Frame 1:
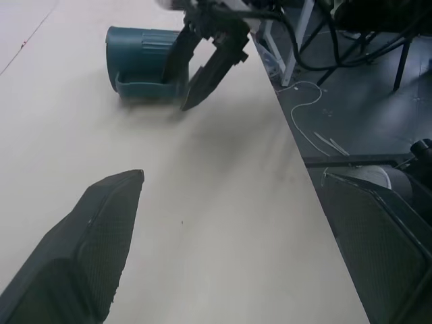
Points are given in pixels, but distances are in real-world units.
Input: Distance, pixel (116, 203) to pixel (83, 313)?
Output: 0.027m
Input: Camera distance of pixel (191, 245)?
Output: 0.211m
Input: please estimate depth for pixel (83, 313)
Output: 0.061m
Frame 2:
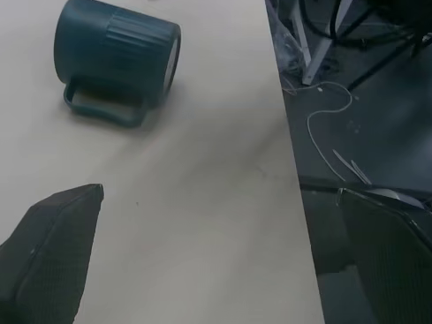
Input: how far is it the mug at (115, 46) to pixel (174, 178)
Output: 0.105m
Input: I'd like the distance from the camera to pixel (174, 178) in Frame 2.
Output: 0.267m
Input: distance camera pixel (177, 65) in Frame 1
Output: 0.291m
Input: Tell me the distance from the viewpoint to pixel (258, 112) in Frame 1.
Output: 0.321m
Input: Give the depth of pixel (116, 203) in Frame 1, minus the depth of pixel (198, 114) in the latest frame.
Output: -0.246m
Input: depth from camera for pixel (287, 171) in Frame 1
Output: 0.267m
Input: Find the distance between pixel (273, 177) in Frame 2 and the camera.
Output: 0.286m
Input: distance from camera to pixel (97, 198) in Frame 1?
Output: 0.069m
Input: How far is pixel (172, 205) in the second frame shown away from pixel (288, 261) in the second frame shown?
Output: 0.089m
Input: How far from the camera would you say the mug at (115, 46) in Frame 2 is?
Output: 0.251m
